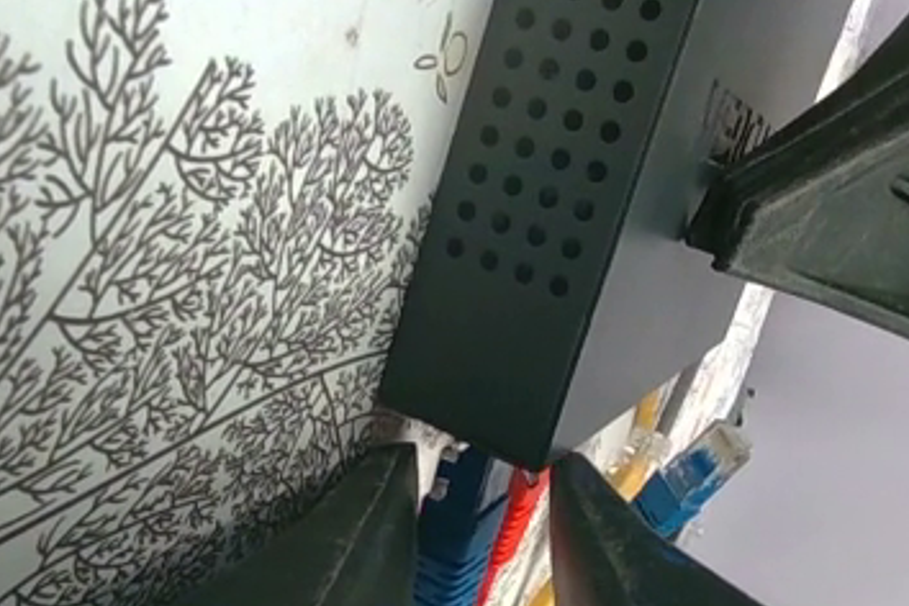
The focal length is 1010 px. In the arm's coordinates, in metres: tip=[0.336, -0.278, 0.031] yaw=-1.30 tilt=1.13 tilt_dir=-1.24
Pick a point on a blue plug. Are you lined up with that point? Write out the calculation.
Blue plug: at (450, 548)
Spot straight below the gripper: (479, 467)
Error right in the picture: about -0.008 m
Error up in the picture: about -0.011 m
Picture right, in the arm's axes = (cos(yaw), sin(yaw)) = (cos(-1.30), sin(-1.30)) = (0.267, -0.964)
Picture up, in the arm's axes = (-sin(yaw), cos(yaw)) = (0.964, 0.267)
Move = error right * picture right + error up * picture up = -0.008 * (0.267, -0.964) + (-0.011) * (0.964, 0.267) = (-0.013, 0.005) m
Goal = tip + move = (0.336, -0.278) + (-0.013, 0.005) = (0.323, -0.273) m
Length of the move = sqrt((-0.013)^2 + 0.005^2) = 0.014 m
Lined up (within 0.02 m)? 0.014 < 0.02, so yes
